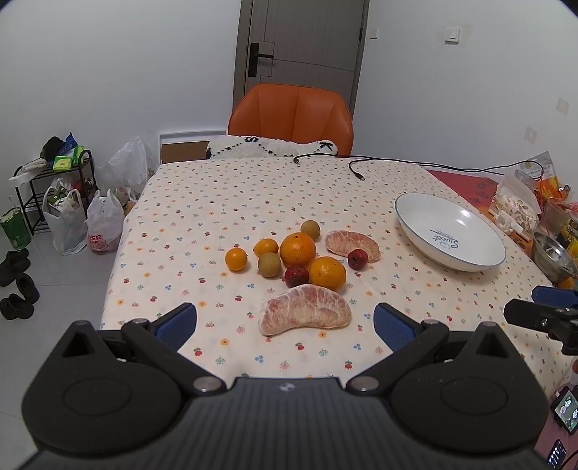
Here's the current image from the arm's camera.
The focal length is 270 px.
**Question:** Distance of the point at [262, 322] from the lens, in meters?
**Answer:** Depth: 0.23m.

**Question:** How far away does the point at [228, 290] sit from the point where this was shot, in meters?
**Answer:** Around 0.27m.

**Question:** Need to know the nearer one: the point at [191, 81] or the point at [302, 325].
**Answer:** The point at [302, 325] is nearer.

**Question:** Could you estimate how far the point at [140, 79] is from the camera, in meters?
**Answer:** Its depth is about 1.25m.

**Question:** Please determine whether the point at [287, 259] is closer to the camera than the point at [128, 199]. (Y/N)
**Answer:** Y

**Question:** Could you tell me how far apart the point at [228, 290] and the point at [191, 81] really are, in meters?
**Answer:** It's about 1.62m.

